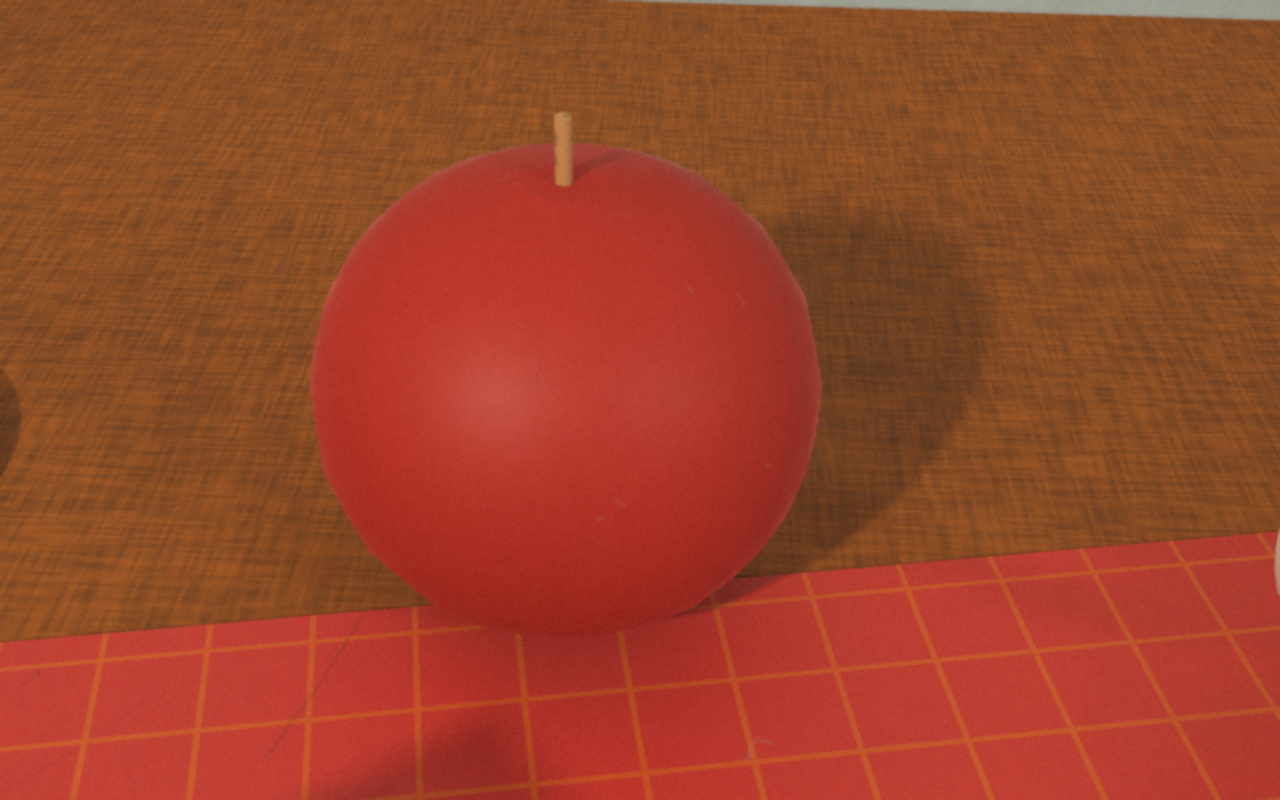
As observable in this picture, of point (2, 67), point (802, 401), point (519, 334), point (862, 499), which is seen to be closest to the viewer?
point (519, 334)

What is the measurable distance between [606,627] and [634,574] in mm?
16

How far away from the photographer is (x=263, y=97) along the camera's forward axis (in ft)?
1.315

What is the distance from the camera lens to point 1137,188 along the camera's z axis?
1.207 feet

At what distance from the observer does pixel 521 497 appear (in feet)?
0.651

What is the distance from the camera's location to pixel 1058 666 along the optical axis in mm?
238

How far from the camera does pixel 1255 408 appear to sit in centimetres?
29.6

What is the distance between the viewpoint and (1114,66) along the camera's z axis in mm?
425

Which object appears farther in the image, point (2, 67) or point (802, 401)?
point (2, 67)

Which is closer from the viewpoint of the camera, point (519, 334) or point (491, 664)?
point (519, 334)

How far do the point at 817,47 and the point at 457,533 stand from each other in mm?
269

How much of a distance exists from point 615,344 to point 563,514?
0.024 metres

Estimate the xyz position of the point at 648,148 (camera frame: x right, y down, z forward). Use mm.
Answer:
(2, -64, 381)

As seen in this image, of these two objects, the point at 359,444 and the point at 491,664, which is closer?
the point at 359,444

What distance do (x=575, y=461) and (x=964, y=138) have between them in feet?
0.740

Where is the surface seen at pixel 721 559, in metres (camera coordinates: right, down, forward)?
(0.012, 0.023, 0.215)

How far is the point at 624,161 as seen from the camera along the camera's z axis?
8.70 inches

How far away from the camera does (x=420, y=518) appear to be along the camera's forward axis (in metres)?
0.206

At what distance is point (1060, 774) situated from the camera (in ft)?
0.724

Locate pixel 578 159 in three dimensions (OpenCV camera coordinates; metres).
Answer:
(-0.009, -0.035, 0.219)

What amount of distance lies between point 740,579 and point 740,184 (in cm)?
14.1

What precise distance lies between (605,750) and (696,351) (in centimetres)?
6.4

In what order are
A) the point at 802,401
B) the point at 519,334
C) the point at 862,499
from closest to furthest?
the point at 519,334 → the point at 802,401 → the point at 862,499
